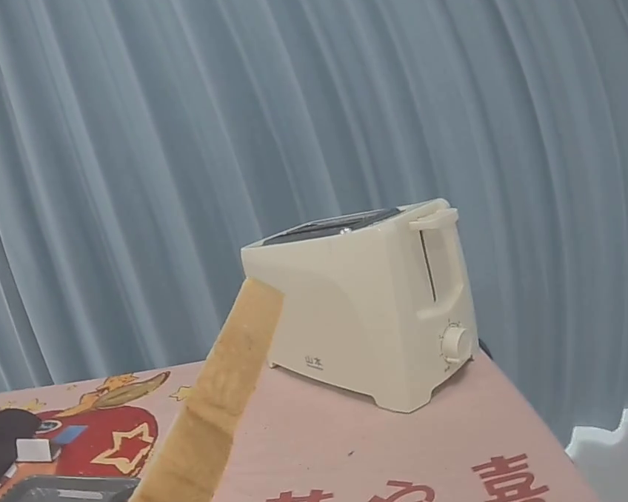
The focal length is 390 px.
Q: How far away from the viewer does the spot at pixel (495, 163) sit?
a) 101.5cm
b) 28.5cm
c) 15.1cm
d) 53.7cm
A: a
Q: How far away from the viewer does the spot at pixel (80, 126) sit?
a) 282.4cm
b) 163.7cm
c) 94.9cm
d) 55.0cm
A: c
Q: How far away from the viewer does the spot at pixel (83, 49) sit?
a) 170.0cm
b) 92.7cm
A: b
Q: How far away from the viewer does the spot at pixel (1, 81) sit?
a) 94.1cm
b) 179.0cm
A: a
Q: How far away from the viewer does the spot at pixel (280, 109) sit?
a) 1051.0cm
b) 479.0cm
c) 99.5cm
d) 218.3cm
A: c
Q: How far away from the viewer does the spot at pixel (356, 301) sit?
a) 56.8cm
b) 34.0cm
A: b
